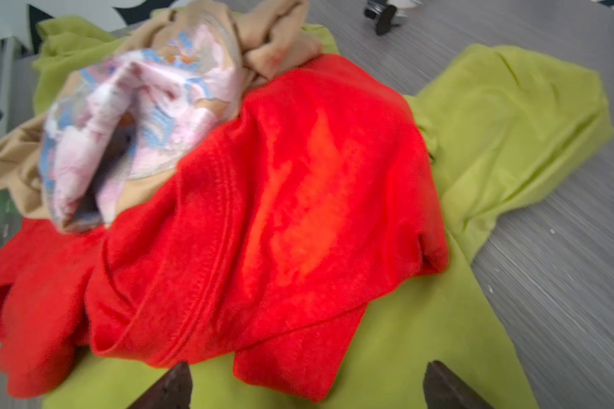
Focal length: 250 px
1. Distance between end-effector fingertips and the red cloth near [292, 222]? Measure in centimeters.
Looks like 6.3 centimeters.
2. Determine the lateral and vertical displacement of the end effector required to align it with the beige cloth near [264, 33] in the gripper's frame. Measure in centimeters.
The gripper should go 2.4 centimeters to the left and 11.5 centimeters up.
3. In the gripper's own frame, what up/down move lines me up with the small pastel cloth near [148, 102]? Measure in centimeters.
Move 8.3 centimeters up.
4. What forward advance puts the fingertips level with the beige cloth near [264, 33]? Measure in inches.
4.5 inches.
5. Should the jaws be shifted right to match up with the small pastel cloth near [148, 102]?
No
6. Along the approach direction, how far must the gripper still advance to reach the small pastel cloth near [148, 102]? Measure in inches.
Around 3.6 inches forward.
